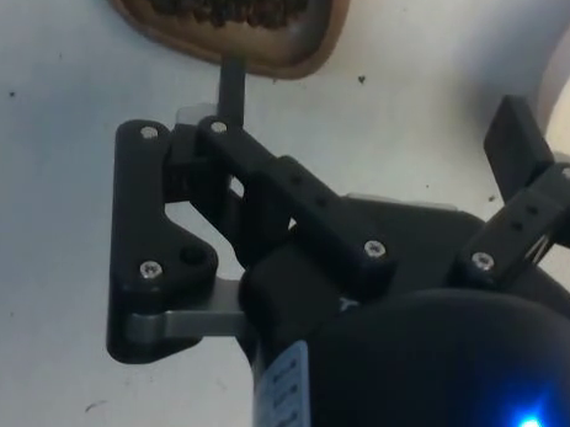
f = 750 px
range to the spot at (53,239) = 38.8cm
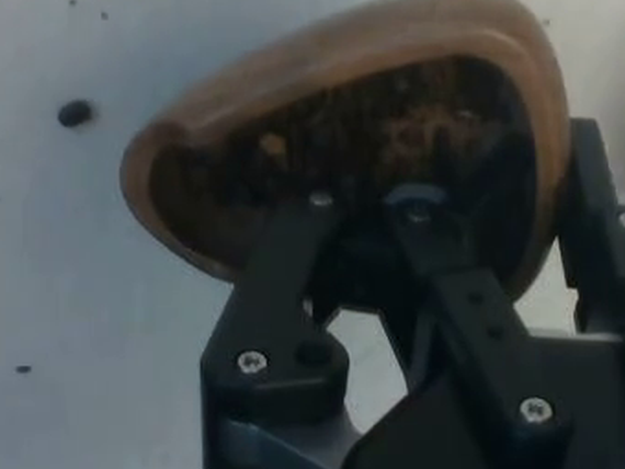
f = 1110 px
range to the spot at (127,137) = 36.4cm
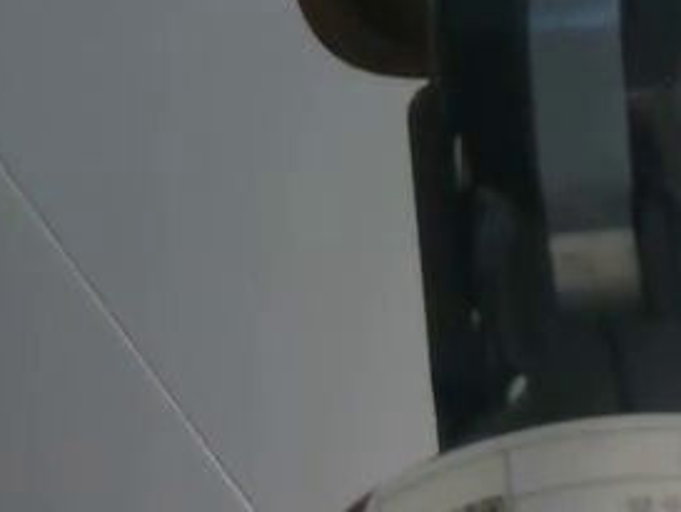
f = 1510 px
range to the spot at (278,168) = 126.4cm
